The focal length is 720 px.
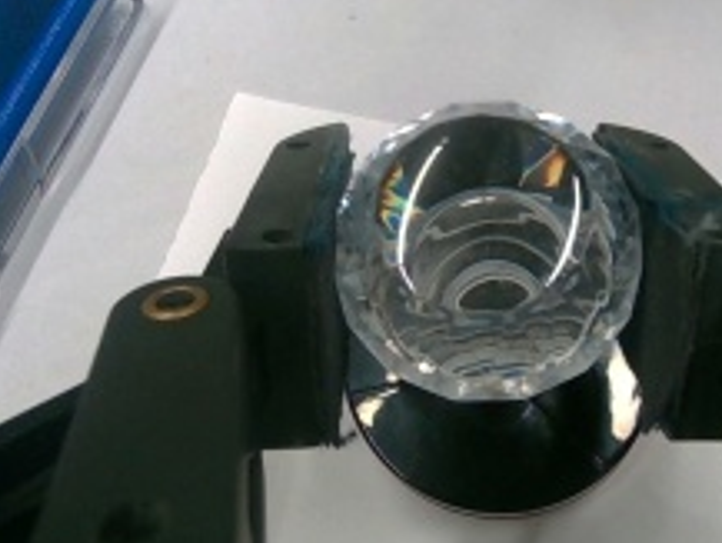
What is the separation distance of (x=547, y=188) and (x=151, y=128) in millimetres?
111

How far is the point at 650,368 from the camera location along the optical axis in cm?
8.7

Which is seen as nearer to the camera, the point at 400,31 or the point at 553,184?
the point at 553,184

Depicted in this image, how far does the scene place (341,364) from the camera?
92 mm

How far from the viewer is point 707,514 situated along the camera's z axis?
11.9cm

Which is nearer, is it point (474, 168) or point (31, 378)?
point (474, 168)

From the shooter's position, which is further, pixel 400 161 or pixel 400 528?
pixel 400 528

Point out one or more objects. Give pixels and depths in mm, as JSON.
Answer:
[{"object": "faceted crystal knob", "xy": [490, 244], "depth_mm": 87}]

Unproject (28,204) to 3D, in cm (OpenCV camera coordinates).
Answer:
(-7.1, -1.5, 16.4)

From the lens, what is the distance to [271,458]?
0.136 metres

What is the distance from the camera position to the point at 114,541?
5.4cm

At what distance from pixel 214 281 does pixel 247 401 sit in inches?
0.68

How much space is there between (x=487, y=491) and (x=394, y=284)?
0.035 m

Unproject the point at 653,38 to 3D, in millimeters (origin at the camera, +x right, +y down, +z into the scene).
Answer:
(67, -53, 157)

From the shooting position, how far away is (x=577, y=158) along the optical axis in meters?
0.089

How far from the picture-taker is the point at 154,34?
0.595ft

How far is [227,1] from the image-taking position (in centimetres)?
18.2
